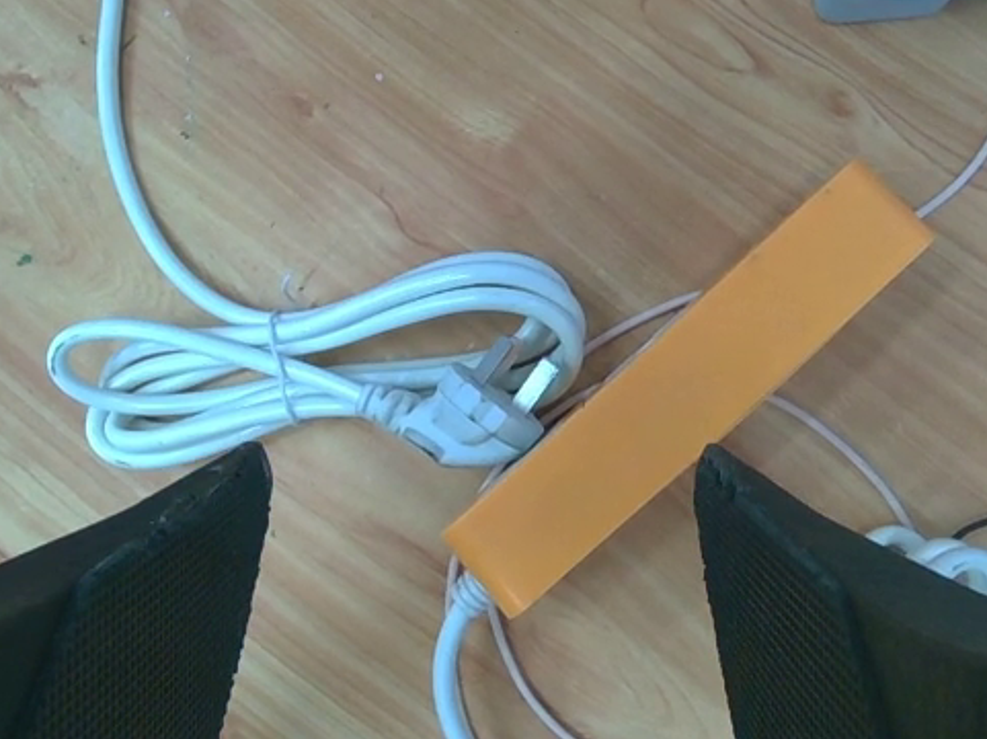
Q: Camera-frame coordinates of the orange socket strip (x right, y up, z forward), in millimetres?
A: (57, -2, 238)
